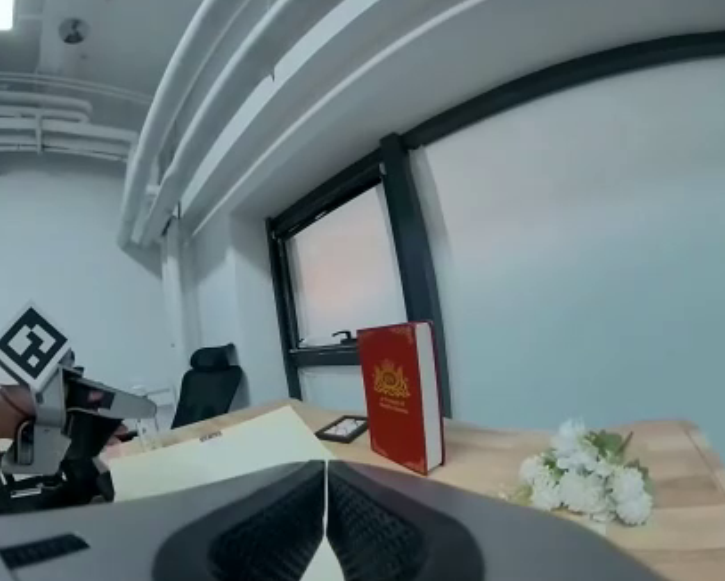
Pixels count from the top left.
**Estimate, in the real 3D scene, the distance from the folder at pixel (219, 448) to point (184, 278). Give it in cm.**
Around 182.8cm.

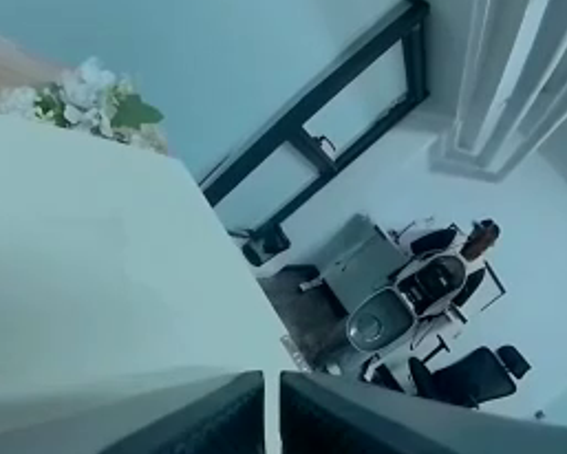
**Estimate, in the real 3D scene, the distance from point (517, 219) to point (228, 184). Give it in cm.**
Around 250.4cm.

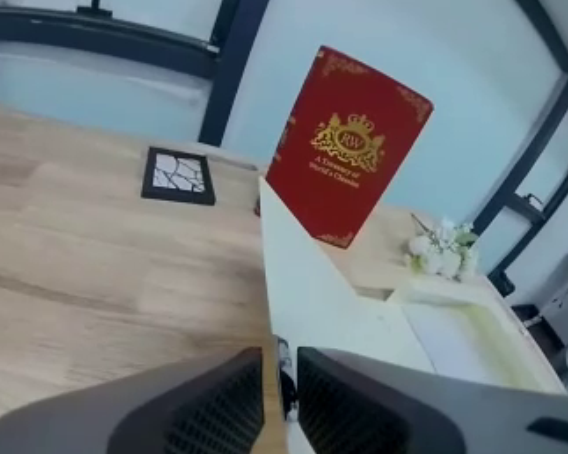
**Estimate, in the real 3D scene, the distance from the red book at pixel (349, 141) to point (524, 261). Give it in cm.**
Around 251.9cm.

